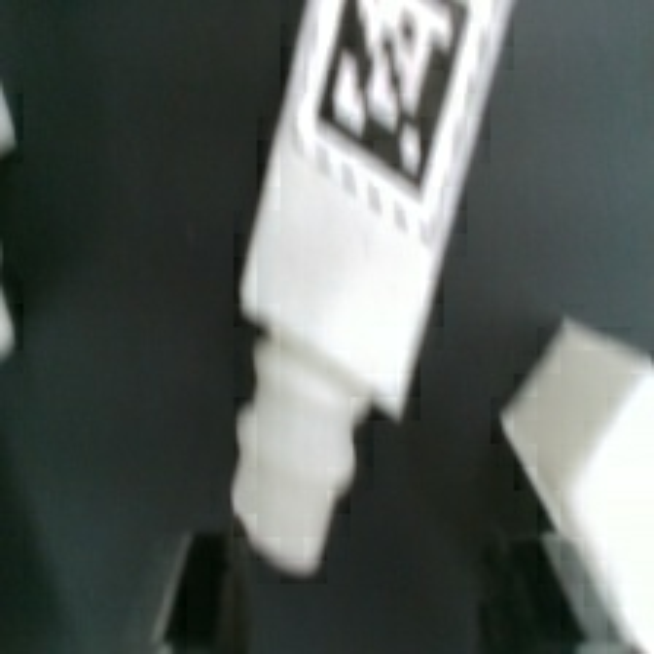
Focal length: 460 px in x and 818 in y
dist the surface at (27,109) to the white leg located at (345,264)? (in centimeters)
8.2 cm
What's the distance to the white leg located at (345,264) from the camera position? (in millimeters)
80 mm
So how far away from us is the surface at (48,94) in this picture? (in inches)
4.2 in
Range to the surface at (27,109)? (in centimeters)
10.8 cm
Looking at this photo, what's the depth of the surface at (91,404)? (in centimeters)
11.3 cm
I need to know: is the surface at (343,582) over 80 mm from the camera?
Yep
